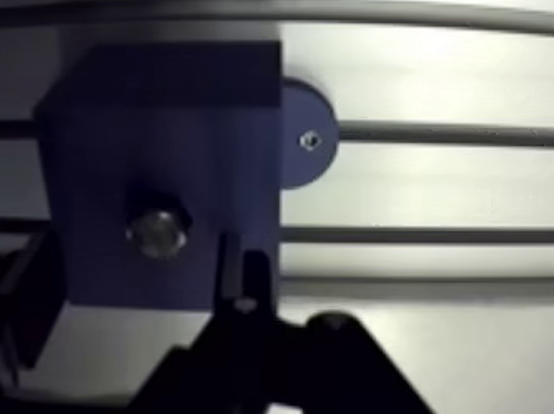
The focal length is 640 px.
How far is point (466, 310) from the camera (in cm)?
28.5
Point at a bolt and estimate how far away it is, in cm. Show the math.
Position in the image: (157, 230)
Edge pixels: (139, 214), (177, 252)
Apparent size = sqrt((177 - 139)^2 + (252 - 214)^2) = 54 px
Physical size ≈ 1.6 cm
Depth = focal length * physical size / apparent size = 640 * 1.6 / 54 = 19.0 cm
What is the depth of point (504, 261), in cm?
28.4
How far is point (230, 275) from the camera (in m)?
0.153
